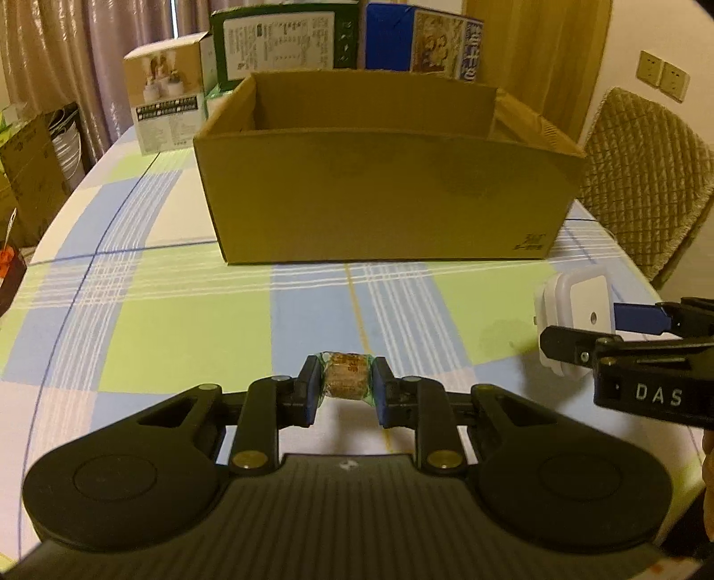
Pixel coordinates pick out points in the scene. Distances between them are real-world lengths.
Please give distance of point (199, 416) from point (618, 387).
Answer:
~15 cm.
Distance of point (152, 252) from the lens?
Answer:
~30 cm.
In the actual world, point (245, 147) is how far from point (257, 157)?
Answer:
~1 cm.
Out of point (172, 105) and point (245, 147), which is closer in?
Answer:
Point (245, 147).
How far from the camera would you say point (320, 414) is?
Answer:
~21 cm.
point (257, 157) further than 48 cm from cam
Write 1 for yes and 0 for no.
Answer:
0
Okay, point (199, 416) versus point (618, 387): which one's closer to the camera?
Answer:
Point (199, 416).
